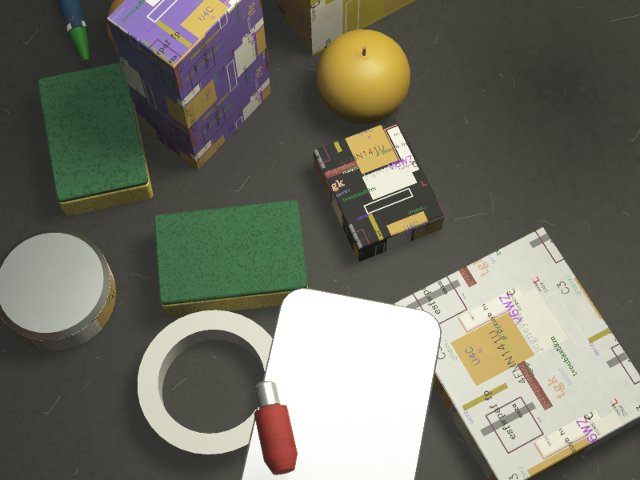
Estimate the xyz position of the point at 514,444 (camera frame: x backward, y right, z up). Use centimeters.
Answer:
(-86.6, 13.3, -14.0)

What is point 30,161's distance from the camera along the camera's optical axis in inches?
38.80

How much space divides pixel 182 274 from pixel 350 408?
0.314 meters

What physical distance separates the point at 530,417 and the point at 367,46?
0.297m

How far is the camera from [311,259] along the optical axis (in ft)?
3.122

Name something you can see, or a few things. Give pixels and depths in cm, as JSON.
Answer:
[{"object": "box", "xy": [378, 190], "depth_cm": 94.0}, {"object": "sponge", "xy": [94, 140], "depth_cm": 95.5}]

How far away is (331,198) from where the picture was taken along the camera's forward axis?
3.143ft

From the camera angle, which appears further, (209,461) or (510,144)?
(510,144)

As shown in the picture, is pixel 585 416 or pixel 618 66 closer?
pixel 585 416

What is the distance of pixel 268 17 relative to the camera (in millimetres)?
1032

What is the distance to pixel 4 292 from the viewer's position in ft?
2.977

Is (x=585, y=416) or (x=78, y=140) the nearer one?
(x=585, y=416)

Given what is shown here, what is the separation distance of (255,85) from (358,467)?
0.429m

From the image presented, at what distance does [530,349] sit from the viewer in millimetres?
892

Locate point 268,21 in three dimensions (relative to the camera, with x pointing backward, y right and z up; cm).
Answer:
(-103.0, -4.2, 17.8)

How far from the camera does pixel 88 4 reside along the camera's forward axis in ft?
3.407

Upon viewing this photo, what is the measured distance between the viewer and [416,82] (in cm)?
100.7

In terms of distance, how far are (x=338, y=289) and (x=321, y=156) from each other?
0.101 metres
